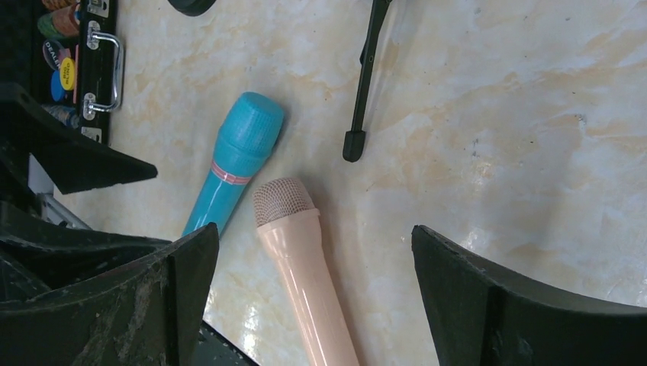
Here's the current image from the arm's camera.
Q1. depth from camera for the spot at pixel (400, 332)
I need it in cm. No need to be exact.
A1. 22 cm

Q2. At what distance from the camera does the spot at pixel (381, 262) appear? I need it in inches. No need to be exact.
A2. 9 in

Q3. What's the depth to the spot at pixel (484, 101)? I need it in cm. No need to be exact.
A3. 19 cm

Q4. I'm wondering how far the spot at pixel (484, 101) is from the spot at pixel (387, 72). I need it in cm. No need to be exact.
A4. 7 cm

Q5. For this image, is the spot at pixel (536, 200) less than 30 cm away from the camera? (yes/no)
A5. yes

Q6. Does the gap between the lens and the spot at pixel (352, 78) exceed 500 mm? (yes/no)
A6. no

